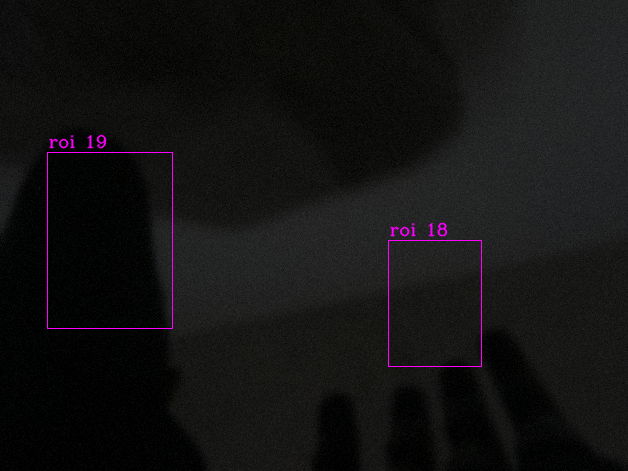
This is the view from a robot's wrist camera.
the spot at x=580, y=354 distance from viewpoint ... 57 cm
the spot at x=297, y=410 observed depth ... 69 cm
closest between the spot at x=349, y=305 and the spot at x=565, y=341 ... The spot at x=565, y=341
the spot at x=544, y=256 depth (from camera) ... 62 cm
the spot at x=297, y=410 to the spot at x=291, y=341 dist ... 11 cm
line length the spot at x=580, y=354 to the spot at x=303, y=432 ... 41 cm
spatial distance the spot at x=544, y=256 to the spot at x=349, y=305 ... 30 cm
